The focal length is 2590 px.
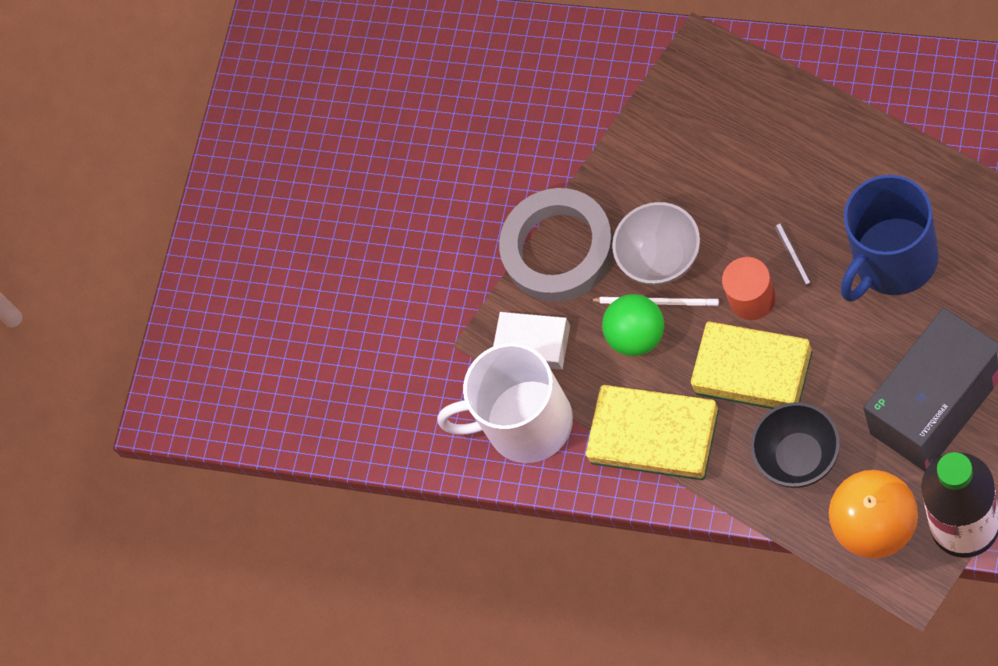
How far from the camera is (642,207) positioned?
2.56m

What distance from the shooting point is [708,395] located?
2502 millimetres

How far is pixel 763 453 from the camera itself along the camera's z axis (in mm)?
2459

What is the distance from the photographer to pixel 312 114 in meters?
2.72

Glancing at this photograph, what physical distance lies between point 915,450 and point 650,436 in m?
0.26

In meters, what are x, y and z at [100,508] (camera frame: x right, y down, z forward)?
(-0.548, 0.241, 3.569)

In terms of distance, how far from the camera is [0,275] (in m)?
3.74

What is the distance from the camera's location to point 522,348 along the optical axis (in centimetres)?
246.3

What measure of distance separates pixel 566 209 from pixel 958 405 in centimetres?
45.7

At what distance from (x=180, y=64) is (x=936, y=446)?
1.73 meters

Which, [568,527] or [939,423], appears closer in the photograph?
[939,423]

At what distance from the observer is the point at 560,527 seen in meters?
3.41

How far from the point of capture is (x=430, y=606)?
3.41 metres

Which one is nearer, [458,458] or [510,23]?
[458,458]

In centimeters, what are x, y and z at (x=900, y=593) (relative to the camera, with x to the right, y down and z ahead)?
(37.1, 24.0, 239.5)

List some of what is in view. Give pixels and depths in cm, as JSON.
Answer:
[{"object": "ball", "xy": [633, 324], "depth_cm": 248.9}, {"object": "mug", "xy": [889, 237], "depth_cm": 252.2}]

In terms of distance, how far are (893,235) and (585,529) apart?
0.99m
